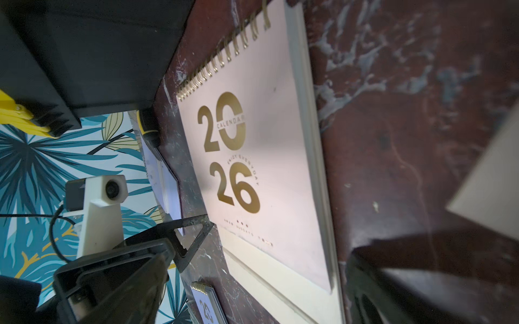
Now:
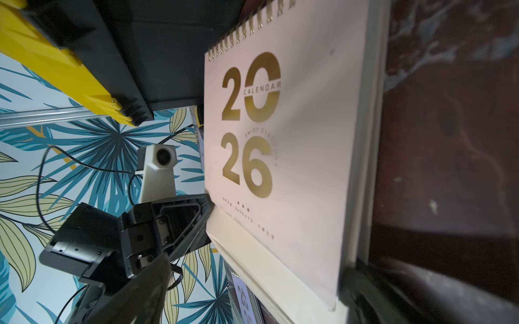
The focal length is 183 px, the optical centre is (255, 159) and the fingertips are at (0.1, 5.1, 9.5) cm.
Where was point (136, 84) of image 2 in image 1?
[55, 87]
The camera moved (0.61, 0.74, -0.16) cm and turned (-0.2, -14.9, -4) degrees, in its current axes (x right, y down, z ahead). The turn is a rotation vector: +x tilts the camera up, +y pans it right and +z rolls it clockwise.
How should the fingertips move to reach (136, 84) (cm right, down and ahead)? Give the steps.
Match in image 1: (55, 87)
Lens distortion: small
Corrected for the turn = (55, 87) rotated by (0.2, 14.9, 4) degrees = (142, 91)
Disparity in y = 91 − 84 = 7 px, too small to triangulate
Estimated depth ≈ 21.8 cm
Right of the camera ≈ -14.1 cm
Down from the camera ≈ -8.4 cm
From the fingertips = (right, down, depth) − fingertips = (-14.1, -8.4, 21.8) − (0.1, 5.1, 9.5) = (-14.2, -13.5, 12.3) cm
Between the fingers? no
